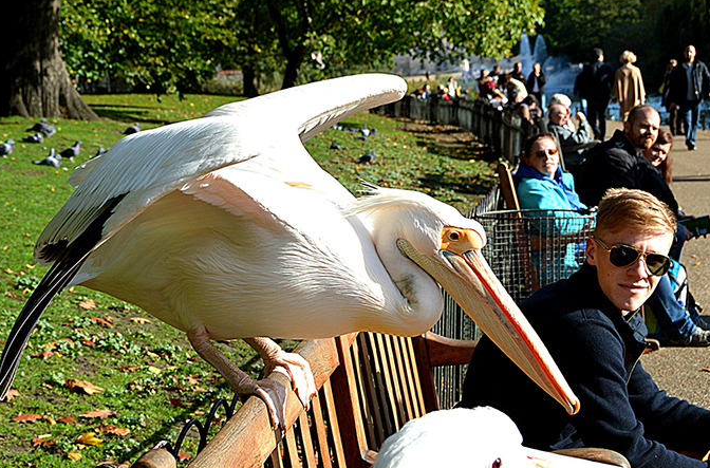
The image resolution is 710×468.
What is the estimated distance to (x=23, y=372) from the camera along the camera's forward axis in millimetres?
4225

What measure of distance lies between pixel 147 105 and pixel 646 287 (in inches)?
804

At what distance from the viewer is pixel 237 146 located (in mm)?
2003

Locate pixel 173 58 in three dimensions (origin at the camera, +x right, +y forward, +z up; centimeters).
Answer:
(-464, 1880, 449)

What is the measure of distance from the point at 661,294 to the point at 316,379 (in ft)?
10.8

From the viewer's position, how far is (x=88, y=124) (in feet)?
46.8

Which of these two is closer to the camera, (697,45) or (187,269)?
(187,269)

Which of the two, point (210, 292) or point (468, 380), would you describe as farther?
point (468, 380)

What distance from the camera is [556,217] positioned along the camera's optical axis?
4.63 meters

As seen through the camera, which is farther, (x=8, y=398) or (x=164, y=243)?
(x=8, y=398)

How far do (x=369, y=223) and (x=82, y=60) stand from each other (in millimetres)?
17680

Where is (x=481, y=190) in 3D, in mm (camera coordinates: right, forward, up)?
(1981, 11625, 678)

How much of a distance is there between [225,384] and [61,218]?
238 centimetres

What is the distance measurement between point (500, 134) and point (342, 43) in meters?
6.62

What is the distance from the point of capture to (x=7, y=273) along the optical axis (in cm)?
588

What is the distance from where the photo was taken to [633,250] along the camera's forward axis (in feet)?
9.05

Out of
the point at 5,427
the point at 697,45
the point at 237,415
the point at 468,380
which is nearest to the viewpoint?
the point at 237,415

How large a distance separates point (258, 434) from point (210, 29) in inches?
743

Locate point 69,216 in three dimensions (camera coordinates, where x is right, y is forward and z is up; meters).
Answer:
(-0.94, 2.38, 0.06)

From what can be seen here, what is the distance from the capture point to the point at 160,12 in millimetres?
17623

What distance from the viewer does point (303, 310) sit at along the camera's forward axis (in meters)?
2.16

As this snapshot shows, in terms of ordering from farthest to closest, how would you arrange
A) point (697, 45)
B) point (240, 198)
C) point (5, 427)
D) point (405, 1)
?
1. point (697, 45)
2. point (405, 1)
3. point (5, 427)
4. point (240, 198)

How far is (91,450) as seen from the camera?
11.7 ft
